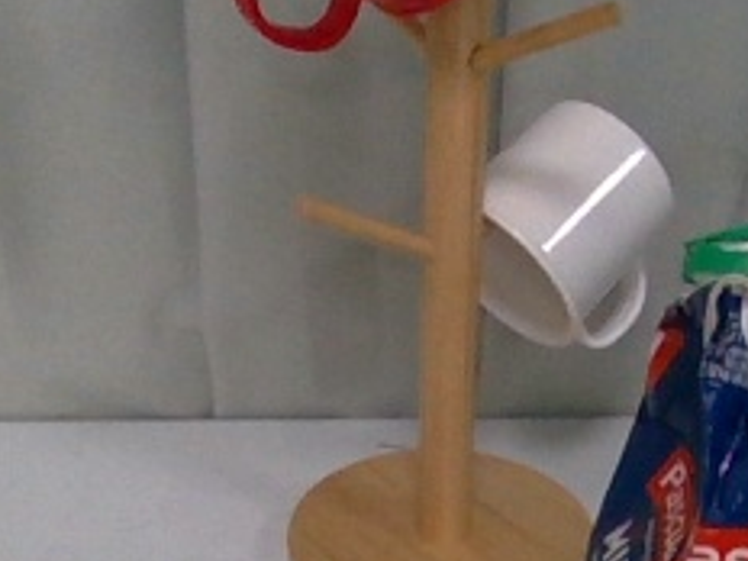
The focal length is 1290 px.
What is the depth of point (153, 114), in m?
0.523
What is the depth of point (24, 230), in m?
0.550
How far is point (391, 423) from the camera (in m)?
0.626
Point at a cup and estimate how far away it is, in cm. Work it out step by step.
Location: (578, 191)
Endpoints: (538, 343), (600, 112)
Size in the image = √((600 - 538)² + (343 - 112)²) = 239 px
Physical size ≈ 9.0 cm
Depth = focal length · physical size / size in the image = 1290 · 9.0 / 239 = 48.6 cm
